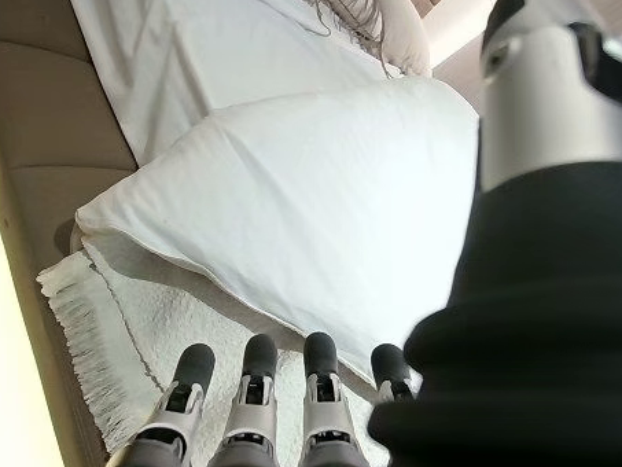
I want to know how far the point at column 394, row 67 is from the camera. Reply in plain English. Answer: Along the camera's viewing axis, the point at column 394, row 67 is 168.4 centimetres out.
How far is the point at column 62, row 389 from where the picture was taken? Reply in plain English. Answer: The distance from the camera to the point at column 62, row 389 is 43.7 centimetres.
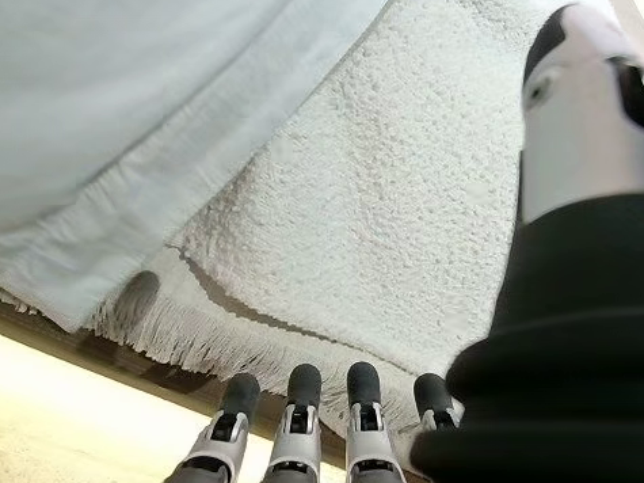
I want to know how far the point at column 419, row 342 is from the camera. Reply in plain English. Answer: Along the camera's viewing axis, the point at column 419, row 342 is 32.5 centimetres out.
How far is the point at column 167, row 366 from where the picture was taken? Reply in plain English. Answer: The distance from the camera to the point at column 167, row 366 is 29.0 centimetres.
